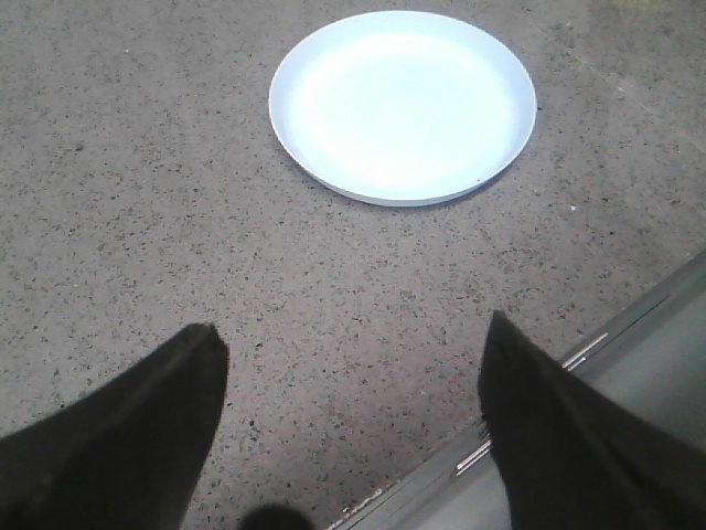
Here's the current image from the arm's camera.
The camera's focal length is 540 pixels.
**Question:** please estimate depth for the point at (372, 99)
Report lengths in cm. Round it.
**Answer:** 39 centimetres.

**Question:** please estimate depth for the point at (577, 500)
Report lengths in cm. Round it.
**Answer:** 8 centimetres.

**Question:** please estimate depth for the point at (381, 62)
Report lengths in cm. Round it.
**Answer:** 41 centimetres.

